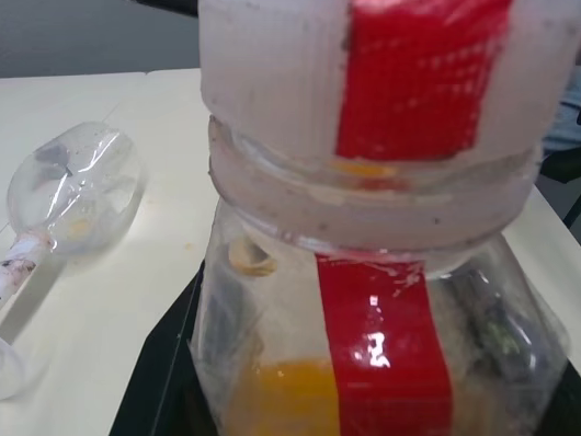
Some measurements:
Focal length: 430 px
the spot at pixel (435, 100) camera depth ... 68 mm
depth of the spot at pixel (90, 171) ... 313 mm
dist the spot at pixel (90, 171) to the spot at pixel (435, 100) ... 296 mm
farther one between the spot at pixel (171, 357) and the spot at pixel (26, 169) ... the spot at pixel (26, 169)
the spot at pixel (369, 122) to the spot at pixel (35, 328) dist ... 255 mm
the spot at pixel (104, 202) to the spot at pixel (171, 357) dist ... 277 mm
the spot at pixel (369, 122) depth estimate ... 75 mm
